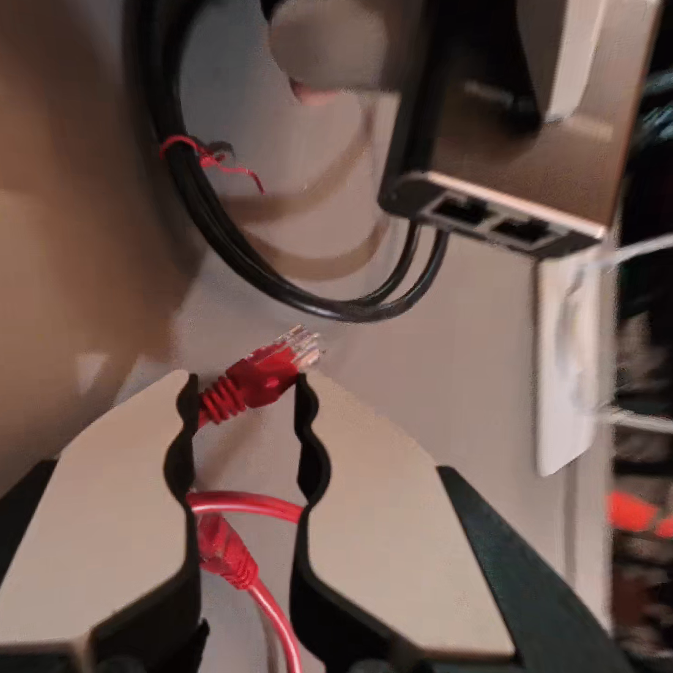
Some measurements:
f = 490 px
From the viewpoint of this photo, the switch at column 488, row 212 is 0.128 m away.
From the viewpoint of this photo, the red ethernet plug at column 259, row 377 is 0.134 m away.
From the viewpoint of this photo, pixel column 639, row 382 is 4.443 m away.
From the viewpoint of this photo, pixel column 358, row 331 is 0.236 m away.
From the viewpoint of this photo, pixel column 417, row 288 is 0.210 m away.
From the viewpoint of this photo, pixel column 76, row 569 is 0.063 m away.
